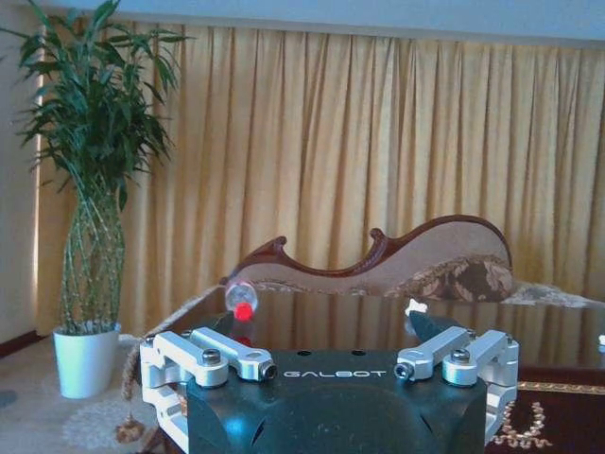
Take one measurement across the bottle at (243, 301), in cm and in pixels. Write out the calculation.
Actual size ≈ 6.1 cm
Edges: (225, 301), (257, 301)
Size in pixels = 257 − 225 = 32 px
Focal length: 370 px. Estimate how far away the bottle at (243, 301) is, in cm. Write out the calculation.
Depth = focal length × actual size ÷ size in pixels = 370 × 6.1 ÷ 32 = 70.5 cm
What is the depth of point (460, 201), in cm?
273.3
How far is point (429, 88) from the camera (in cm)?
268.5
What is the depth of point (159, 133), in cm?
214.3
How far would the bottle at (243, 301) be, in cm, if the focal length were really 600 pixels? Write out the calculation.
Depth = focal length × actual size ÷ size in pixels = 600 × 6.1 ÷ 32 = 114.4 cm
